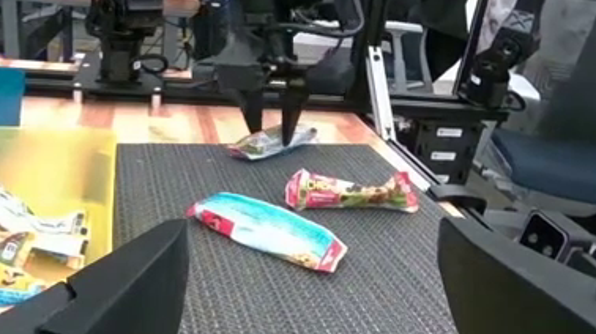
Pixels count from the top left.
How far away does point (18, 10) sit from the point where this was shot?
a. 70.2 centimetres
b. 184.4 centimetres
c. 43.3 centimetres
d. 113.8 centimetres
b. 184.4 centimetres
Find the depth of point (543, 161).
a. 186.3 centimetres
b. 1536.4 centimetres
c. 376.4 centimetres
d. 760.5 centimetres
a. 186.3 centimetres
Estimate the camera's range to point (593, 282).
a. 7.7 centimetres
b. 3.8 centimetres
a. 7.7 centimetres
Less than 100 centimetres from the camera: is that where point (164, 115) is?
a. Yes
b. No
a. Yes
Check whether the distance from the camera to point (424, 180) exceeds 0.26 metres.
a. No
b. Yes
b. Yes
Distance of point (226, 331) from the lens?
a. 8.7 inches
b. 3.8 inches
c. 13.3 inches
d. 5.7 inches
c. 13.3 inches
